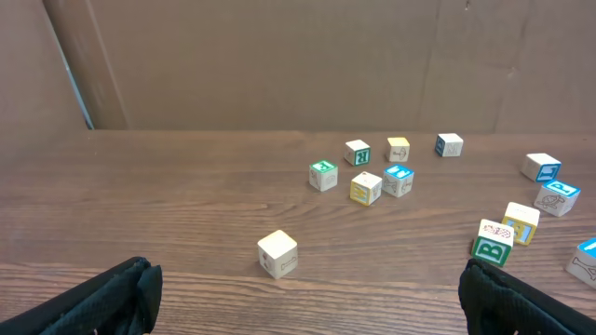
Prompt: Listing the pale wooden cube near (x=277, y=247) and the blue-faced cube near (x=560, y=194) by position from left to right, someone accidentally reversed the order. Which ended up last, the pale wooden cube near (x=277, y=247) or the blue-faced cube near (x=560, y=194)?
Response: the pale wooden cube

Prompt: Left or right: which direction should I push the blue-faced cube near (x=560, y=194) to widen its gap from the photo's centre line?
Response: right

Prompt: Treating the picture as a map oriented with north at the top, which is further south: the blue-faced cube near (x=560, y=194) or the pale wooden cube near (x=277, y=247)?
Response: the pale wooden cube

